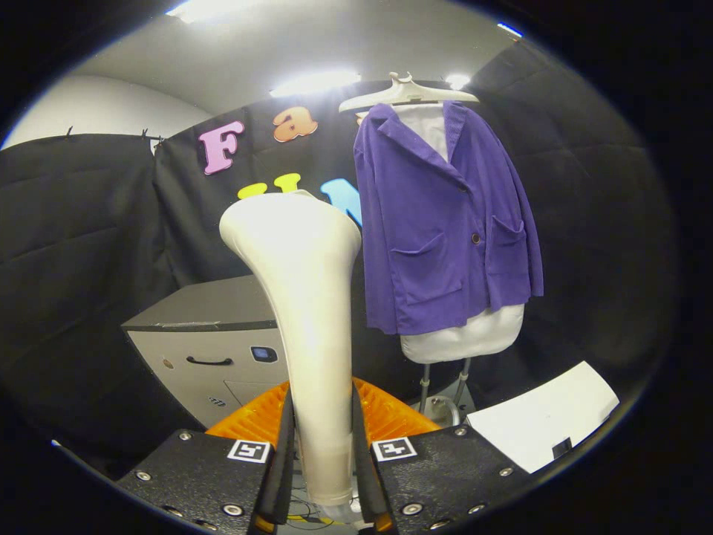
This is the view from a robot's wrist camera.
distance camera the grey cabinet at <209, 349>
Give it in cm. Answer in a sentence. The scene depth at the grey cabinet at <209, 349> is 37.0 cm.
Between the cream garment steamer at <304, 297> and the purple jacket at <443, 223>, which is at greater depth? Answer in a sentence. Given the cream garment steamer at <304, 297> and the purple jacket at <443, 223>, the farther one from the lens is the purple jacket.
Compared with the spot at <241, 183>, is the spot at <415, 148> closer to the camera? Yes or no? Yes
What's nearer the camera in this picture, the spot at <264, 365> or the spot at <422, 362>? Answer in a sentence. Measured from the camera, the closer of the spot at <264, 365> and the spot at <422, 362> is the spot at <264, 365>.
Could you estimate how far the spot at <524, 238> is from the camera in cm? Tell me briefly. The scene depth at the spot at <524, 238> is 45.9 cm.
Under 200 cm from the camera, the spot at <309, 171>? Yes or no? Yes
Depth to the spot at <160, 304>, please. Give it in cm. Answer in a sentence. The camera sees the spot at <160, 304> at a depth of 46.2 cm.
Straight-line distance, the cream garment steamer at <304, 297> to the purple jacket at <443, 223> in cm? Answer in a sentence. Between the cream garment steamer at <304, 297> and the purple jacket at <443, 223>, the distance is 44.8 cm.
